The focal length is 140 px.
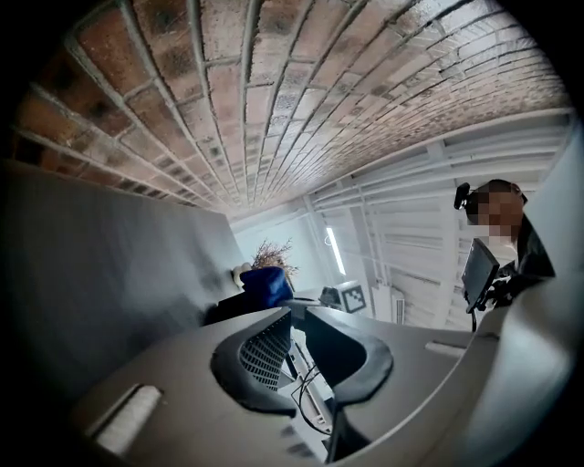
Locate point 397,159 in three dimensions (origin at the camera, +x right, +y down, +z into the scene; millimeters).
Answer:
(1396, -1042, 1499)

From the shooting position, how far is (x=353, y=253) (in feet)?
10.070

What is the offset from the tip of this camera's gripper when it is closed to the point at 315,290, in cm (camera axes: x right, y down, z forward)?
(8.9, 22.4, 54.2)

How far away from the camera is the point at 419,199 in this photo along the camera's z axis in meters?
1.456

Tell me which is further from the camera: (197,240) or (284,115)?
(197,240)

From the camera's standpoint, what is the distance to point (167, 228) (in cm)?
19.6

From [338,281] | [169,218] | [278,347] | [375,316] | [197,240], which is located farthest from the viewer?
[338,281]

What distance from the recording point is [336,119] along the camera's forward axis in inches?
14.01

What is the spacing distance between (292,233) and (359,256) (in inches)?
72.78

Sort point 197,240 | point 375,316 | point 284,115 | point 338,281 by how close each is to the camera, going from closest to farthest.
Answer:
point 284,115 → point 197,240 → point 375,316 → point 338,281

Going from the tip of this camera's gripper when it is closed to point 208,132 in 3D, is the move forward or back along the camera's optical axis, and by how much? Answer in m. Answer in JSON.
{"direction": "forward", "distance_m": 0.121}

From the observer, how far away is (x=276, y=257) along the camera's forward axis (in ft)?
1.735

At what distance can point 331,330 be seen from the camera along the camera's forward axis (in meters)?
0.073

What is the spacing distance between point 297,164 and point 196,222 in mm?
595

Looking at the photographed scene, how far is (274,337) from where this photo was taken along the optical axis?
0.086m

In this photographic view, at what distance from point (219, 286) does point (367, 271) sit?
117.58 inches

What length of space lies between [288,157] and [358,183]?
67.16 inches

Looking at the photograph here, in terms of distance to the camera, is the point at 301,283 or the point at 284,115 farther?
the point at 301,283

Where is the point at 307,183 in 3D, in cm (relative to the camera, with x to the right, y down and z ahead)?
(13.8, -62.1, 161.3)

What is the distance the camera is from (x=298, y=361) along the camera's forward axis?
49.12 inches

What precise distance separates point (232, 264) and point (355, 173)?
8.361 feet

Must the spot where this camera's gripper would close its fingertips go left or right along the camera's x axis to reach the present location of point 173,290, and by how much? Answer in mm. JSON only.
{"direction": "left", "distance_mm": 188}

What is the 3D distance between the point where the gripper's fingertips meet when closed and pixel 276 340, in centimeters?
4.1

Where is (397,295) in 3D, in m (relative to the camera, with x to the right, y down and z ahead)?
(1.910, 1.137, 2.125)

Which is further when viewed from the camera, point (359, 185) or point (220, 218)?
point (359, 185)

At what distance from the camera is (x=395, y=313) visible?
7.006ft

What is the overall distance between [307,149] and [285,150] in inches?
4.76
